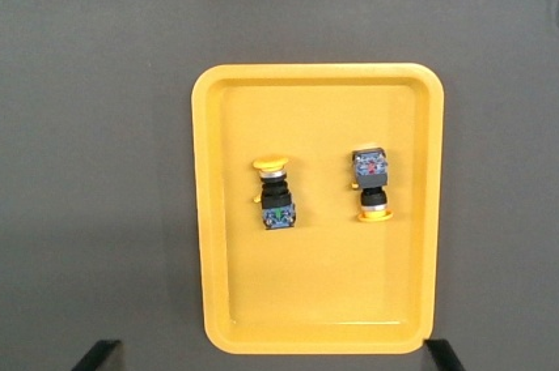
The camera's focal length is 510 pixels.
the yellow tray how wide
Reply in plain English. The breadth of the yellow tray is about 26.6 centimetres.
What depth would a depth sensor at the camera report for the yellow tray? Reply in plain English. Along the camera's viewing axis, the yellow tray is 60.9 centimetres out.
